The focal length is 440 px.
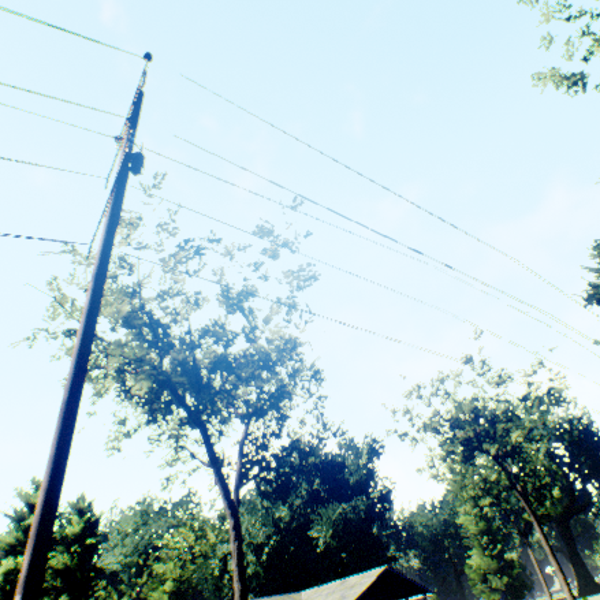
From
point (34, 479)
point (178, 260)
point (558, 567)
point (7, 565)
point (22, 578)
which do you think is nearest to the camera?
point (22, 578)

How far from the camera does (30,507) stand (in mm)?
60347

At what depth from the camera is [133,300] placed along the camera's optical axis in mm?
22341

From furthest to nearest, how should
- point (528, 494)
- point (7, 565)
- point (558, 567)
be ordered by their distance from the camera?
point (7, 565) > point (528, 494) > point (558, 567)

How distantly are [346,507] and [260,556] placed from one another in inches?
495

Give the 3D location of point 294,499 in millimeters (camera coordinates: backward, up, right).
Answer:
(-62394, -25998, -348)

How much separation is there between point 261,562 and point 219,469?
3770cm

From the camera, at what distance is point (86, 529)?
66.3 meters

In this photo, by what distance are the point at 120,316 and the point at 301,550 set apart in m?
45.7

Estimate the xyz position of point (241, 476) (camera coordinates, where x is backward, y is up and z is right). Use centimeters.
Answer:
(-2424, -886, -288)

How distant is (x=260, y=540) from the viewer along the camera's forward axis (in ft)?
177

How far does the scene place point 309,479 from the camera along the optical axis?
88.6 feet

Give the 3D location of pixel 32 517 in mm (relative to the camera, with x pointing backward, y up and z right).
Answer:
(-58123, -24907, -31119)

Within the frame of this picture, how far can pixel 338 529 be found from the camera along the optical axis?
168 ft

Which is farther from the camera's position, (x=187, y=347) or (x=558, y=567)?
(x=558, y=567)

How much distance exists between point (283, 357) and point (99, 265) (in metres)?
13.9

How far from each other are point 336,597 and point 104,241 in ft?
131

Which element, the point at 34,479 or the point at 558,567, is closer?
the point at 558,567

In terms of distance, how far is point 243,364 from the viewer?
2156 centimetres

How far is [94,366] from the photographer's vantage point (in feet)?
84.5

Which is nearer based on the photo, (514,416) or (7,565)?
(514,416)

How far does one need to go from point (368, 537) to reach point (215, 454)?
38895 millimetres

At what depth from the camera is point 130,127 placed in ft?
25.1
